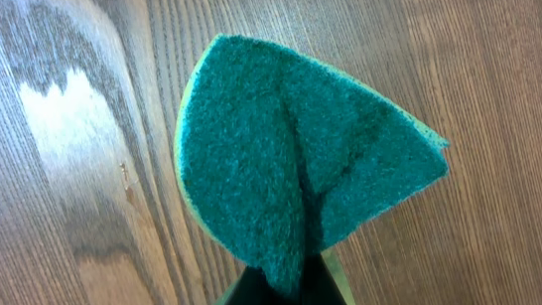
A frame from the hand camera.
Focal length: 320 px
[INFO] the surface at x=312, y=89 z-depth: 7.5cm.
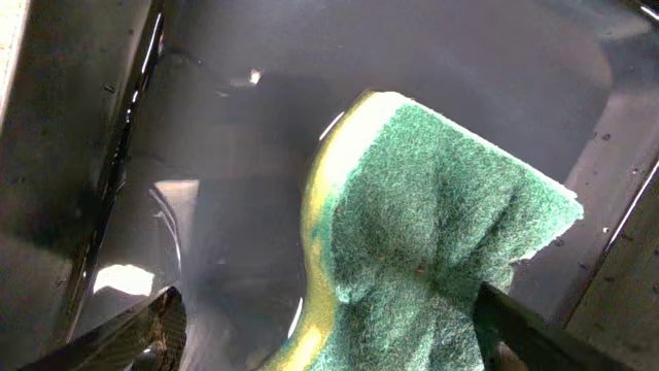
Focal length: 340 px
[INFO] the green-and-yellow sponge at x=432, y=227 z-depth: 8.4cm.
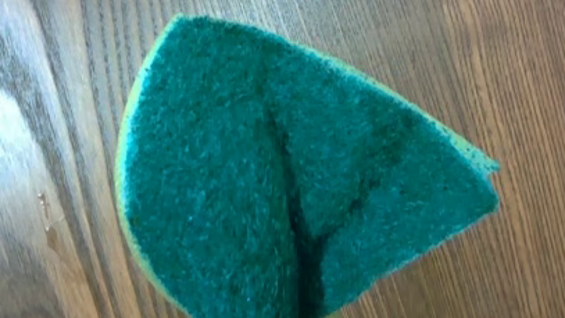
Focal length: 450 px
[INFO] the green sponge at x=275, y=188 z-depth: 7.8cm.
